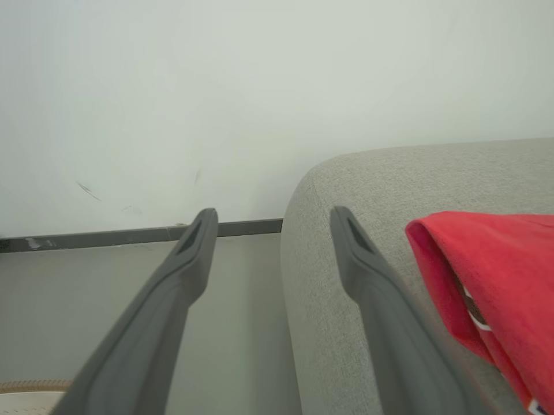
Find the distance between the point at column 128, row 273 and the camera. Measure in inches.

About 28.2 inches.

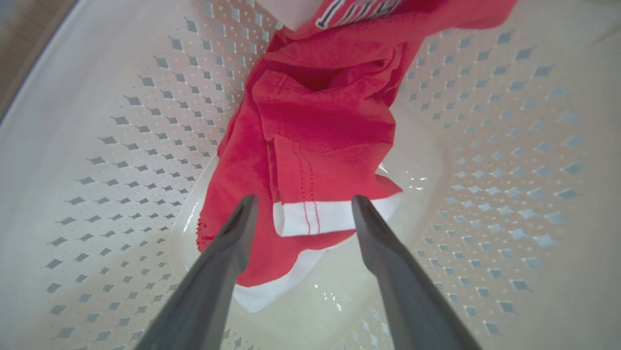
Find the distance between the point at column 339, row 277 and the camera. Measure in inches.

About 8.4 inches.

